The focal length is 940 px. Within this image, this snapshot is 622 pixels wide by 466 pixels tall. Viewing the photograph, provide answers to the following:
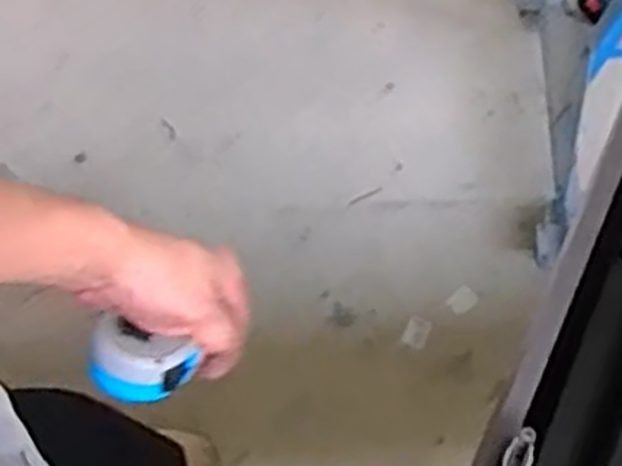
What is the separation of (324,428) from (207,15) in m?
0.83

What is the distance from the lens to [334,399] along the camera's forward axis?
61.35 inches

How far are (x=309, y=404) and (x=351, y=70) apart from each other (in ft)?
2.12

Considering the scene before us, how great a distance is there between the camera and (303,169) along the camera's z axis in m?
1.70

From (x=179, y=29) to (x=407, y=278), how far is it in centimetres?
65.8

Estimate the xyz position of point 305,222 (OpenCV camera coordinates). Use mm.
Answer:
(-10, -19, 1655)

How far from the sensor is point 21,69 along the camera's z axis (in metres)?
1.76

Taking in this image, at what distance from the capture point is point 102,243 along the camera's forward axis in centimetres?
54.9

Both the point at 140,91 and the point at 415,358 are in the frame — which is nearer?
the point at 415,358

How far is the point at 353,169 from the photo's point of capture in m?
1.71

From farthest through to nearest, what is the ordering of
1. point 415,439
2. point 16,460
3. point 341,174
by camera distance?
point 341,174 → point 415,439 → point 16,460

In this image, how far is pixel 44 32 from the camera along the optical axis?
1796 mm

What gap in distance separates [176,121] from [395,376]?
0.60m

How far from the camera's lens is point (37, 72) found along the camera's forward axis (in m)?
1.76

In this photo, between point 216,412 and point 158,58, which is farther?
point 158,58

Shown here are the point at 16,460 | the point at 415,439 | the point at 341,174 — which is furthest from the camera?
the point at 341,174

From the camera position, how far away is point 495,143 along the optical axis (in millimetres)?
1716

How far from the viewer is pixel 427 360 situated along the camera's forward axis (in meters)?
1.57

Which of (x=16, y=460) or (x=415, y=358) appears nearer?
(x=16, y=460)

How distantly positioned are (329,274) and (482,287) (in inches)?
10.27

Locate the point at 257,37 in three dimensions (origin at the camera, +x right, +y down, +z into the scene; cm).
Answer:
(-10.4, -37.7, 181.7)

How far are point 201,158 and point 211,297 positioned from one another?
3.685 feet

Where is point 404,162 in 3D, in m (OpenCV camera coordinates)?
(0.170, -0.129, 1.722)
